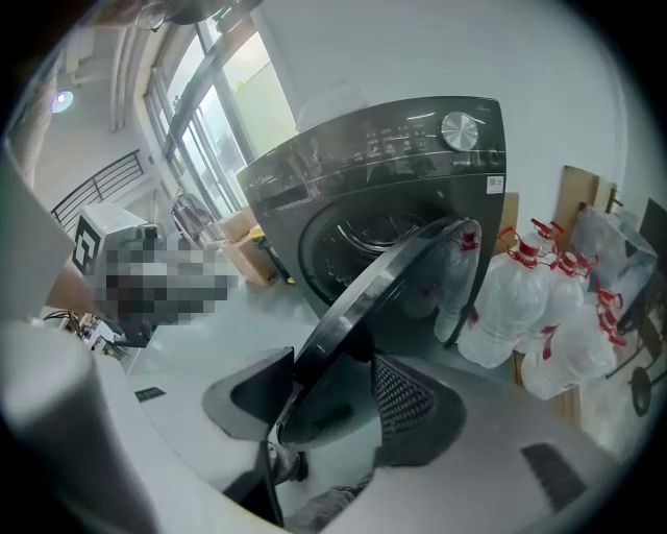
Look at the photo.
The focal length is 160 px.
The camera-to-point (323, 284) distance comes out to 0.57 m.
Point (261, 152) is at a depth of 1.44 m.
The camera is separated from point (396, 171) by 0.24 m.
